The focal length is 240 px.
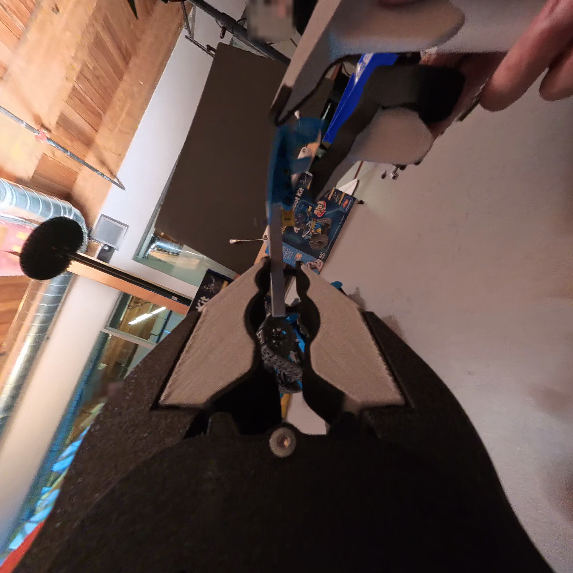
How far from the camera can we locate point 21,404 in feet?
11.187

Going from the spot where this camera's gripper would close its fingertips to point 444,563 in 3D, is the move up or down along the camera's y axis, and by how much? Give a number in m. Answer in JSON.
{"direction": "down", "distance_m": 0.057}

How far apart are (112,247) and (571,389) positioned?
4.392m

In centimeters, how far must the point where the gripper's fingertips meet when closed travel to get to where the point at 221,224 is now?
45.3

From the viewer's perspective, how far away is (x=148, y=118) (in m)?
3.525

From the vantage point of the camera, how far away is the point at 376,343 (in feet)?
0.265

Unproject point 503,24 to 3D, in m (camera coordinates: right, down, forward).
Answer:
(0.101, -0.121, 0.111)

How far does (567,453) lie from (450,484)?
10.3 centimetres

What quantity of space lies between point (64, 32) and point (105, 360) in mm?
4054

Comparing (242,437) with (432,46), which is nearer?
(242,437)

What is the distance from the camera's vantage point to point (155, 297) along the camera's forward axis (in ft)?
8.257

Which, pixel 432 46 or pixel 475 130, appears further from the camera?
pixel 475 130

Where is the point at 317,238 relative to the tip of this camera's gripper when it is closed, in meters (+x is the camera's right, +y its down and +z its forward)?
(0.067, -0.089, 0.361)

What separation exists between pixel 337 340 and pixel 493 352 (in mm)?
119

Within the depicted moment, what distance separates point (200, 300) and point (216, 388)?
1.538 feet

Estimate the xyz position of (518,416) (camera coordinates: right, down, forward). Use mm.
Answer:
(112, 63, 116)

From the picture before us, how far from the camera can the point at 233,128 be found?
1.759 feet

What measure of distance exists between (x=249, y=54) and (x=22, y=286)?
4530 mm

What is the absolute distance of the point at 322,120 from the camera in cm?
11.7

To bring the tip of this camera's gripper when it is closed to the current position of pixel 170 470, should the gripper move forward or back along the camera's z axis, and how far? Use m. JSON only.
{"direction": "back", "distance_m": 0.106}

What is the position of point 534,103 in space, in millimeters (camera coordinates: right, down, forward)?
(190, -140, 184)

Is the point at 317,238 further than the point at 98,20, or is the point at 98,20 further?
the point at 98,20

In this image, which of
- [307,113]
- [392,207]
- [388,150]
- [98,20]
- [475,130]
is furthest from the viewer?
[98,20]

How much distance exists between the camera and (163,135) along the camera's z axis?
11.783 feet

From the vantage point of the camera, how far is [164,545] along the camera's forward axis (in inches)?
1.52

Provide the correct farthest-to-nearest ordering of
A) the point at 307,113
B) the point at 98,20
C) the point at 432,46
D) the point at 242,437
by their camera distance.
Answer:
1. the point at 98,20
2. the point at 307,113
3. the point at 432,46
4. the point at 242,437

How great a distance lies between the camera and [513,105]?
0.671 ft
